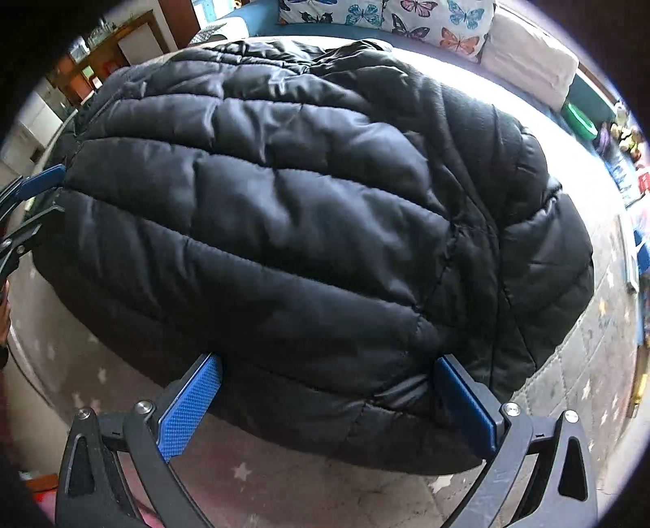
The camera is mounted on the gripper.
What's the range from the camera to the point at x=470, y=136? I'd say 8 centimetres.
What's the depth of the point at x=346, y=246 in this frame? Its depth is about 9 centimetres.
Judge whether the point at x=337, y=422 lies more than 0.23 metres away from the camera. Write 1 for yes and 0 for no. 0
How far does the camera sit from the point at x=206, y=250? 9 centimetres or so.
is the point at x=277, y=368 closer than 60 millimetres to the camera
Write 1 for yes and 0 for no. 0
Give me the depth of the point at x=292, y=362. About 10 centimetres from the camera.
